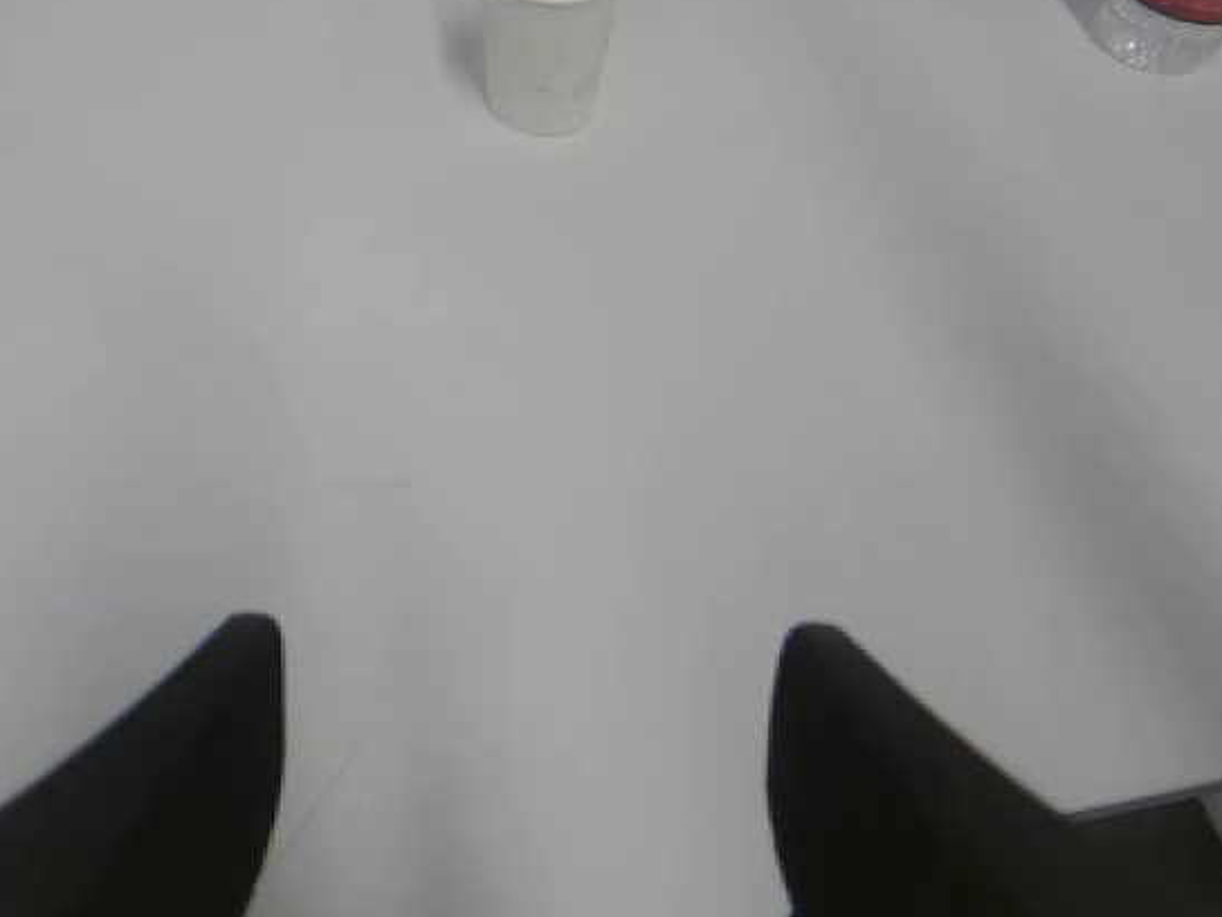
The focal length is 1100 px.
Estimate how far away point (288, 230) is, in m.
0.482
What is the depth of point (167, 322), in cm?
44.7
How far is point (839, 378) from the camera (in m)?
0.443
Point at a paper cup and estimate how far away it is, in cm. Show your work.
Pixel: (553, 12)
Opposite edges: (482, 1), (611, 30)
Apparent span = sqrt((611 - 482)^2 + (30 - 1)^2) = 132 px
Actual span ≈ 5.8 cm
Distance = focal length * actual span / apparent span = 1100 * 5.8 / 132 = 48.3 cm
